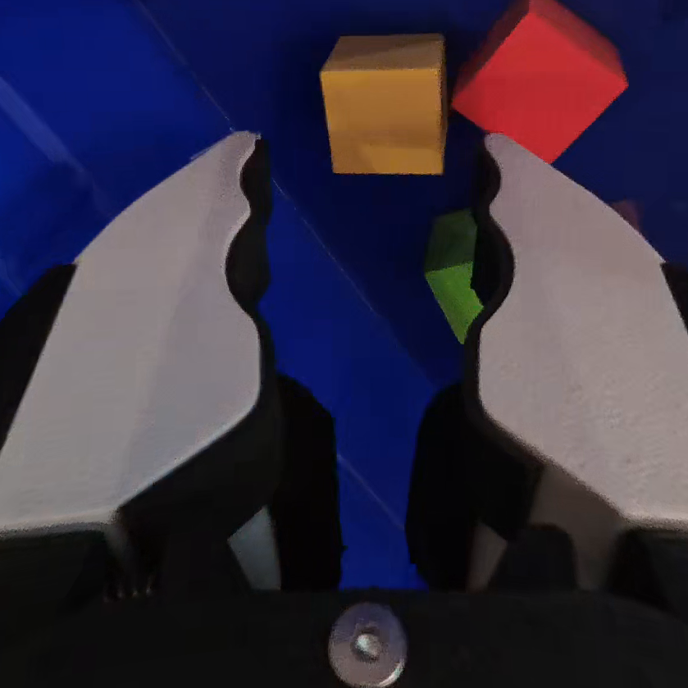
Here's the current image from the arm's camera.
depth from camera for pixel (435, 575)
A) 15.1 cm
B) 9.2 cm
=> A)
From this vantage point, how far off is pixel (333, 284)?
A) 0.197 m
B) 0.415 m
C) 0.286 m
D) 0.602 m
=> A)
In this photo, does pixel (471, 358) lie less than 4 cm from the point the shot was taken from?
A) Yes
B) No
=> B)
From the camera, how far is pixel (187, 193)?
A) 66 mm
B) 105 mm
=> B)
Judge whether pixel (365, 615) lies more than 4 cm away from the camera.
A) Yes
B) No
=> A)
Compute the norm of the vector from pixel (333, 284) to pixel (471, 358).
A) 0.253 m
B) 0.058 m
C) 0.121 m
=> C)
